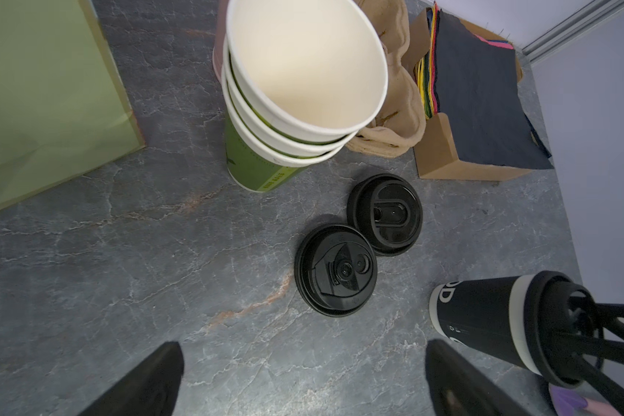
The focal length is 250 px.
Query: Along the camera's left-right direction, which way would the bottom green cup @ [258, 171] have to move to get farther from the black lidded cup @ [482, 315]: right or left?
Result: left
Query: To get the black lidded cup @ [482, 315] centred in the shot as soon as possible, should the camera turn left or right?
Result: right
